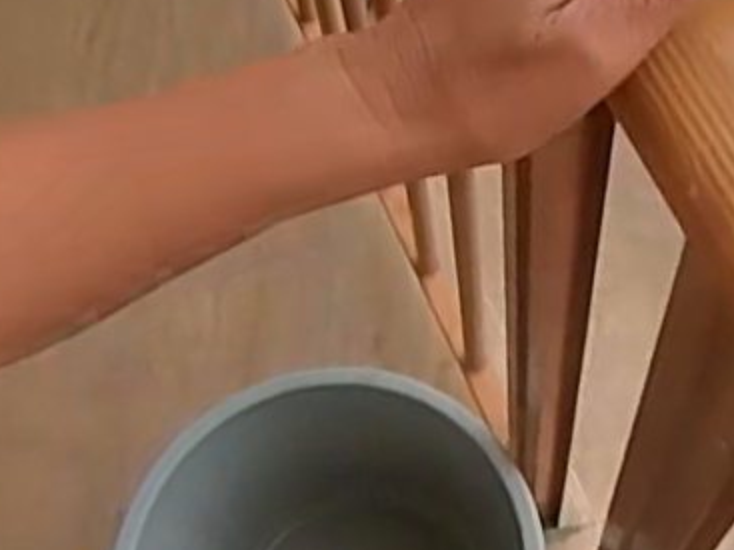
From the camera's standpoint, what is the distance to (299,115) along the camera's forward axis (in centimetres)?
31.0

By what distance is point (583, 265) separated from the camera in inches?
25.75

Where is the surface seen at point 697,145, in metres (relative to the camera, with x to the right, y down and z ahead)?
(0.087, -0.035, 0.300)

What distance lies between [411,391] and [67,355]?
1.458ft

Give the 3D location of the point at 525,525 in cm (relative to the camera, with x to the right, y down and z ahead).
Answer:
(12.8, 20.1, 93.1)

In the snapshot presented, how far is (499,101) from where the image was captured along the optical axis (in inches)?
11.55

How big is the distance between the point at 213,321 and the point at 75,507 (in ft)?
0.796

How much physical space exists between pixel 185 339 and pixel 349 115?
99.7 cm

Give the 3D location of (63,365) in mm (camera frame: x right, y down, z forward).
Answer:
(-310, 93, 1266)

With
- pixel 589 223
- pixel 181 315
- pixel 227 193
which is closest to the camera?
pixel 227 193

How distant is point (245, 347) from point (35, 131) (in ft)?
3.191

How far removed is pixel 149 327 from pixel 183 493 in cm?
33.9

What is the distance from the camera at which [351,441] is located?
1.031m

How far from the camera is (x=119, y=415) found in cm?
129.1

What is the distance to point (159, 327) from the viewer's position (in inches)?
50.03

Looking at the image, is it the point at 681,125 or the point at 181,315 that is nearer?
the point at 681,125

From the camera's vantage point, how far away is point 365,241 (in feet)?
4.070

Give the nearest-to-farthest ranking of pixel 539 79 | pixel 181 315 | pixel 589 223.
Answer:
pixel 539 79
pixel 589 223
pixel 181 315

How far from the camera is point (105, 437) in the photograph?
4.241 ft

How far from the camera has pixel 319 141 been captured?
12.15 inches

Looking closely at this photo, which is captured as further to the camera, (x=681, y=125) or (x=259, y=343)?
(x=259, y=343)

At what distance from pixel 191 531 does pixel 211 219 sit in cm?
66.9

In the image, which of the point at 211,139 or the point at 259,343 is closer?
the point at 211,139
